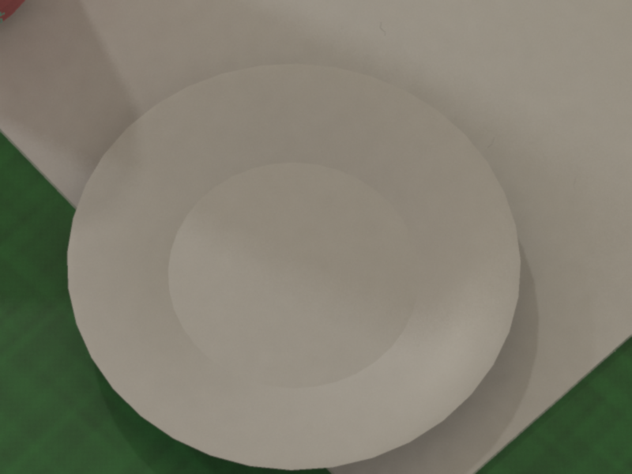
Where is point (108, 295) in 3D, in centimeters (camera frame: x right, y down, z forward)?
(-7.2, 2.1, 77.4)

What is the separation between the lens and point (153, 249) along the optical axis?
2.591 ft

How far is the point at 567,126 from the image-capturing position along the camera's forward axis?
82.5 centimetres

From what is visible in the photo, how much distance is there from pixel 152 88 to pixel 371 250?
0.350ft

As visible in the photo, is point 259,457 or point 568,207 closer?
point 259,457

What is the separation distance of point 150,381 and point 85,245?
5.7 centimetres

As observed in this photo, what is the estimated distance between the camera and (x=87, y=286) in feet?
2.54

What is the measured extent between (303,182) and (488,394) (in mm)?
104

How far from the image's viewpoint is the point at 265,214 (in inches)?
31.51

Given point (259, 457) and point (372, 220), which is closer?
point (259, 457)

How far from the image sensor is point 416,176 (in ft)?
2.63

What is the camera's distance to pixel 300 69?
2.672 ft

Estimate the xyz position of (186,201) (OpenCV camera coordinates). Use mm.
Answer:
(-47, -13, 800)

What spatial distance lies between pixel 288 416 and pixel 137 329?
0.202 ft

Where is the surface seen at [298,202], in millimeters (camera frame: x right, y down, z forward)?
(-6, -12, 803)

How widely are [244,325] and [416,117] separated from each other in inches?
3.96

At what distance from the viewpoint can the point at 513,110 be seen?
0.83 metres

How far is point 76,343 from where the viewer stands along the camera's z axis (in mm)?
783

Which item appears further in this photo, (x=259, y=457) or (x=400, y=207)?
(x=400, y=207)

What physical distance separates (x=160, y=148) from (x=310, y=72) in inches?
2.45

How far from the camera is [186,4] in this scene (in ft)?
2.77
